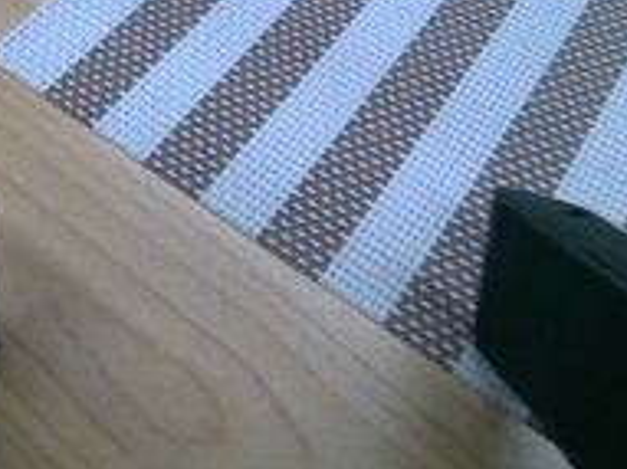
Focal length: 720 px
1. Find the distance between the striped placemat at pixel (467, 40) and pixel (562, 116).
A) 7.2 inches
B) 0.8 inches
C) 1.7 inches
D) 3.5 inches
B
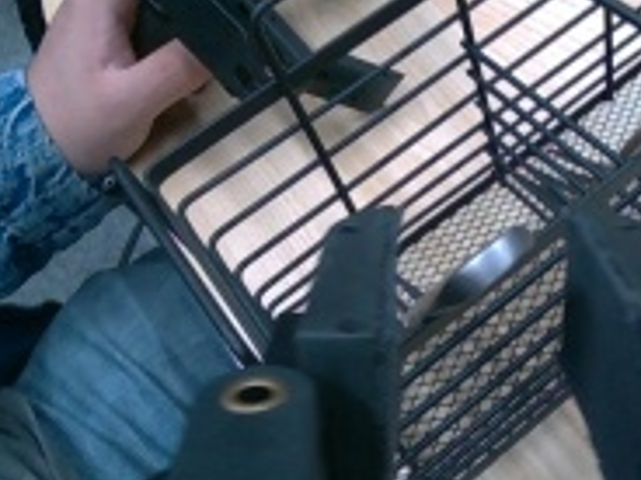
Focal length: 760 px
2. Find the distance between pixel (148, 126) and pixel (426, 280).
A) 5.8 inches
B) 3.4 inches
A
